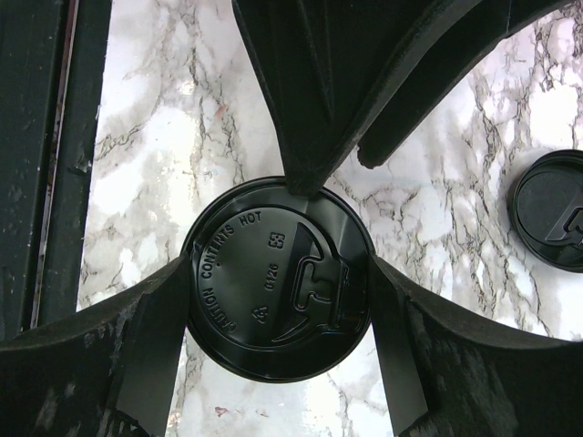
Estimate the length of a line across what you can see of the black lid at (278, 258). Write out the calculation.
True size ≈ 8.5 cm
Opposite edges: (278, 177), (278, 381)
Size in the image = 381 − 177 = 204 px
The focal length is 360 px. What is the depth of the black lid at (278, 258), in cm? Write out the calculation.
Distance from the camera = focal length × true size / size in the image = 360 × 8.5 / 204 = 15.0 cm
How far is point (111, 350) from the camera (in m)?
0.082
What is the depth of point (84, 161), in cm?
26.9
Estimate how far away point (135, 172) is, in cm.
26.7
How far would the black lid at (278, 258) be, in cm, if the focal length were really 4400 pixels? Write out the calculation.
Distance from the camera = focal length × true size / size in the image = 4400 × 8.5 / 204 = 183.3 cm
